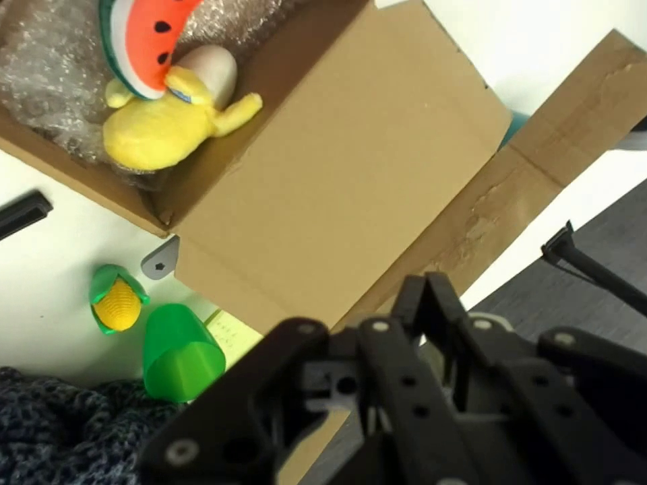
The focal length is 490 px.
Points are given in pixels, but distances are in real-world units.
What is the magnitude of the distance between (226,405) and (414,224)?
0.323 m

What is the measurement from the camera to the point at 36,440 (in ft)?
1.340

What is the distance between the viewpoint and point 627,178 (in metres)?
0.795

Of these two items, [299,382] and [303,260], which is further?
[303,260]

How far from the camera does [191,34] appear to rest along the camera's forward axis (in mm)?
377

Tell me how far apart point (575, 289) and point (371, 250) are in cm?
118.8

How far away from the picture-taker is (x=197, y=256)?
37.2 cm

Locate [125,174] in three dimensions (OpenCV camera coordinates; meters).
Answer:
(-0.149, -0.051, 0.372)

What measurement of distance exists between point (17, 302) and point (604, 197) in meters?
0.813

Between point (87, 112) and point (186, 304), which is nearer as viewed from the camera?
point (87, 112)

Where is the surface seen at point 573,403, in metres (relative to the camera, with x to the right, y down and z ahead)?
(0.046, 0.029, 0.090)

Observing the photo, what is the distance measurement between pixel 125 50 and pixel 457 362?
0.280 metres

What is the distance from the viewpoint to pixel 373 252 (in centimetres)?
40.3

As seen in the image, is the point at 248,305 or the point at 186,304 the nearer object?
the point at 248,305

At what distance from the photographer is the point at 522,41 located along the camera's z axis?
0.552 meters

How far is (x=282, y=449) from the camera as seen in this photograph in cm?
10.4

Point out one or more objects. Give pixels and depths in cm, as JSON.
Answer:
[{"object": "yellow plush toy", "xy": [158, 131], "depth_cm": 33.6}, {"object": "watermelon slice", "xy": [151, 39], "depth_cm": 30.8}]

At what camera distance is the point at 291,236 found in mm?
385
